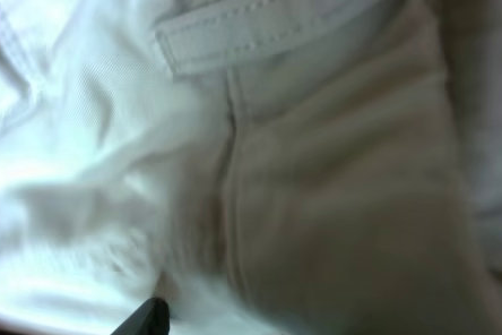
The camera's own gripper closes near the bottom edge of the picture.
| the cloth at <173, 140> camera depth | 15 cm |
| Camera frame vertical offset sign from the gripper axis for the cloth at <173, 140> | up |
| the cloth at <173, 140> offset left or right of the jaws | 2 cm left |
